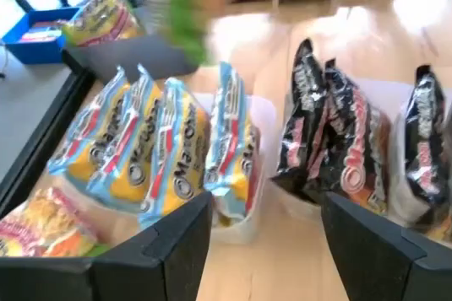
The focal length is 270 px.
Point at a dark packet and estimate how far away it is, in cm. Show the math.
Pixel: (302, 138)
Edge pixels: (290, 115), (325, 121)
Span in the image = √((325 - 290)² + (121 - 115)²) = 36 px
Actual span ≈ 2.9 cm
Distance from the camera = focal length × actual span / span in the image = 270 × 2.9 / 36 = 21.8 cm
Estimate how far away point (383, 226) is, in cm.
7.4
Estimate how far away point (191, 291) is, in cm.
8.0
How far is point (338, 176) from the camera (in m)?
0.200
